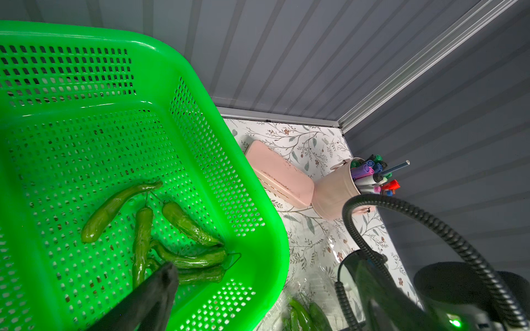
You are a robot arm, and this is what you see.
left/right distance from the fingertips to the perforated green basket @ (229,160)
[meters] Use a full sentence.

The TCP must translate sideways to align with the perforated green basket @ (229,160), by 0.05m to the left.

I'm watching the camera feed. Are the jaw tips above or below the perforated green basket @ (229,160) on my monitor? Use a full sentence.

In the picture, the jaw tips are below the perforated green basket @ (229,160).

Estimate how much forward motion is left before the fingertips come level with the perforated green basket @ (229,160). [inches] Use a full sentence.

The approach depth from the fingertips to the perforated green basket @ (229,160) is about 7in.

